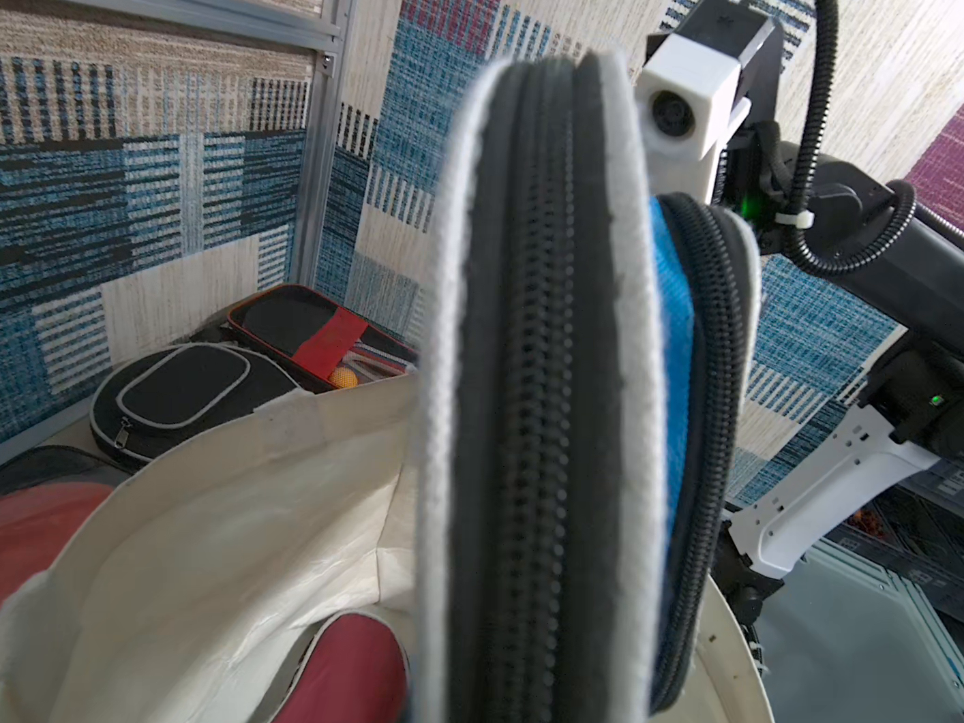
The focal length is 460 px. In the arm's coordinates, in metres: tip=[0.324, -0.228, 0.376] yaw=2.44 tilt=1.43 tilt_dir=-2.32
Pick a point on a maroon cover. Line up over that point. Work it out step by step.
Maroon cover: pixel (313, 709)
Where the gripper would land: below the picture
Gap right in the picture ≈ -0.043 m
Gap up in the picture ≈ 0.092 m
Picture right, in the arm's axes = (cos(yaw), sin(yaw)) = (cos(2.44), sin(2.44)) = (-0.764, 0.645)
Picture up, in the arm's axes = (-sin(yaw), cos(yaw)) = (-0.645, -0.764)
Move = gap right · picture right + gap up · picture up = -0.043 · (-0.764, 0.645) + 0.092 · (-0.645, -0.764) = (-0.026, -0.098) m
Goal = tip + move = (0.324, -0.228) + (-0.026, -0.098) = (0.298, -0.326) m
Length of the move = √((-0.026)² + (-0.098)²) = 0.101 m
Already lined up (within 0.02 m)? 0.101 ≥ 0.02, so no
